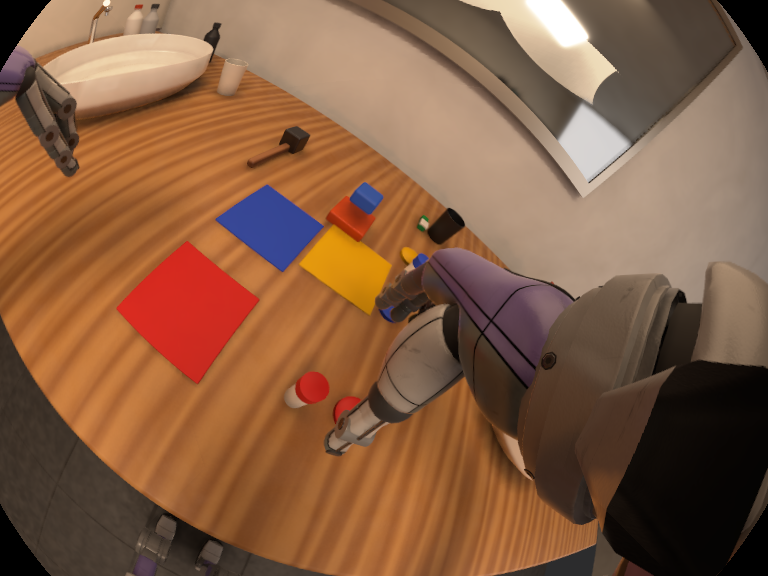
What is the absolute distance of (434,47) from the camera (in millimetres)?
547

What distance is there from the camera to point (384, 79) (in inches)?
27.21

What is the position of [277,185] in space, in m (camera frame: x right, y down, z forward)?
(-0.205, -0.197, 0.457)

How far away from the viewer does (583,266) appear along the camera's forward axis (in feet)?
2.969

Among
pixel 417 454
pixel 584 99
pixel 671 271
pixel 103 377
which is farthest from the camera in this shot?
pixel 671 271

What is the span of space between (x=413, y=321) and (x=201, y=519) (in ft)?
0.984

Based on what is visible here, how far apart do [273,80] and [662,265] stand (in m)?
1.848

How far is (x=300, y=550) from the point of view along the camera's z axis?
18.1 centimetres

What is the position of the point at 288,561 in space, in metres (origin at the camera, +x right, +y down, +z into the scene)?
(-0.105, 0.301, 0.166)

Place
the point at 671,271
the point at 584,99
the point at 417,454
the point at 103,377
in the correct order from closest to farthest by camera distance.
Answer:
the point at 103,377 < the point at 417,454 < the point at 584,99 < the point at 671,271

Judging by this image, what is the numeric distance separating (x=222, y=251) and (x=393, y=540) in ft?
1.524

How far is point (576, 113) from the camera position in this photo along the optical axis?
1.779ft

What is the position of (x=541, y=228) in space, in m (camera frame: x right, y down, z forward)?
(0.603, -0.228, 0.876)

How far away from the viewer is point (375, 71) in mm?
677

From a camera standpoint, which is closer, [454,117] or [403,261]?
[403,261]

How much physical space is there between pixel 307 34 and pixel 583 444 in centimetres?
113.2

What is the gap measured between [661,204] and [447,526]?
125.8cm

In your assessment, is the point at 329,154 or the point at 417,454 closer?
the point at 417,454

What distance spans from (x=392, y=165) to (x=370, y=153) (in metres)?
0.086

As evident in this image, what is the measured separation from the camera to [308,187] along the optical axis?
0.506m

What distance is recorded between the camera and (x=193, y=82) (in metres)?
0.463

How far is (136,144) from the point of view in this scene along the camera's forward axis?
0.290m

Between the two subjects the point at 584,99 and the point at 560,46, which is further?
the point at 584,99
